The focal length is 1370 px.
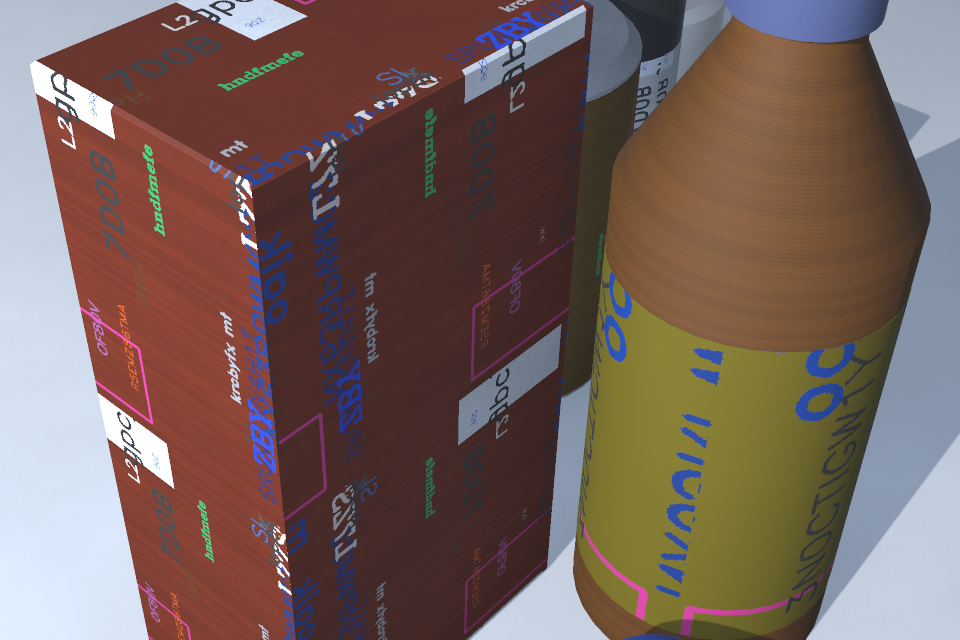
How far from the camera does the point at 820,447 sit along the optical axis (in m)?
0.289

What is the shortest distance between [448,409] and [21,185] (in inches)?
10.76

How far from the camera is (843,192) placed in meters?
0.256

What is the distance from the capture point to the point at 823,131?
0.253 m

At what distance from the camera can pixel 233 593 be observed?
0.940 ft

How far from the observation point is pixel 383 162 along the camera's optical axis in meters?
0.229

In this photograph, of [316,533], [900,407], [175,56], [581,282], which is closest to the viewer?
[175,56]

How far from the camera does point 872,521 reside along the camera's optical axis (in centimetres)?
37.7

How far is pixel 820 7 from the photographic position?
0.241 meters

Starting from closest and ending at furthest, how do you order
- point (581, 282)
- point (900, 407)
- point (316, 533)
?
point (316, 533) < point (581, 282) < point (900, 407)

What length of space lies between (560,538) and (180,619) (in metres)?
0.107

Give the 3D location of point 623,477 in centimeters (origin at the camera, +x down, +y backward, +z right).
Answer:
(3.6, -30.9, 3.3)

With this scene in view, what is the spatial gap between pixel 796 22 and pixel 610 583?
0.489 ft

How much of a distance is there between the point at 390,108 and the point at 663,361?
0.088 m

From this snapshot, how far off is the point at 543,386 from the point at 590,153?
74mm

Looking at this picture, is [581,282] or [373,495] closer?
[373,495]

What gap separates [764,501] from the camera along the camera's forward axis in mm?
296

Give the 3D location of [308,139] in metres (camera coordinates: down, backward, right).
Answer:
(-0.029, -0.218, -0.027)

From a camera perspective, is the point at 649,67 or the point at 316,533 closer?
the point at 316,533

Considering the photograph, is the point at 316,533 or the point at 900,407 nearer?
the point at 316,533

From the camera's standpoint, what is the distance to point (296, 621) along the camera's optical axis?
0.896ft

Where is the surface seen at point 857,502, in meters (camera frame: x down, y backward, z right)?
(0.051, -0.382, 0.106)

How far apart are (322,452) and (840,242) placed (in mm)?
105
